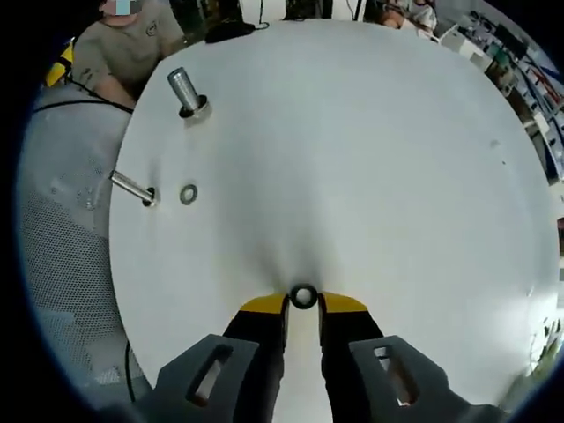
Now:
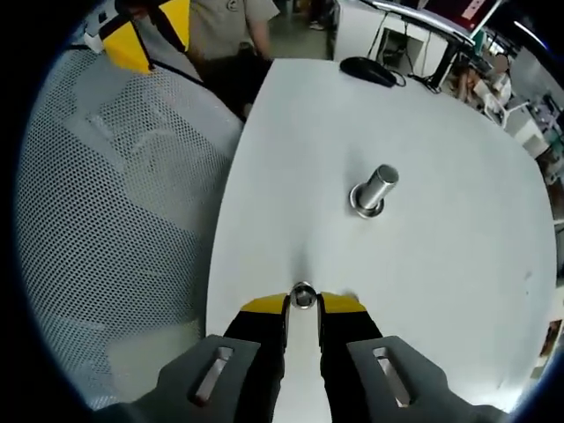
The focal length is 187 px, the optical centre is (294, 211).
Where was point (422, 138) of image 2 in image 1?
[271, 52]
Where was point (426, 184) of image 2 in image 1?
[268, 77]
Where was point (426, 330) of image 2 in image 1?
[309, 205]
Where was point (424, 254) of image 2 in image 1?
[269, 124]
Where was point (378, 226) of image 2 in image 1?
[211, 122]
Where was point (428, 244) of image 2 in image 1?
[274, 115]
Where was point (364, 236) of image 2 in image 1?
[198, 135]
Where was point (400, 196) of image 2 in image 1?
[235, 95]
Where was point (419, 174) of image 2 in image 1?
[261, 74]
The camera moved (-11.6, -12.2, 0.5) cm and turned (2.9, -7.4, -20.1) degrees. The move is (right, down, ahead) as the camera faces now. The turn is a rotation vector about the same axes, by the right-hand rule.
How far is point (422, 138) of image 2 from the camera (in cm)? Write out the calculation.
In image 1: (271, 52)
Lens distortion: too large to triangulate
Depth ≈ 21.8 cm
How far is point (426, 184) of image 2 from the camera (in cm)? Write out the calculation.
In image 1: (268, 77)
Lens distortion: too large to triangulate
Depth ≈ 19.2 cm
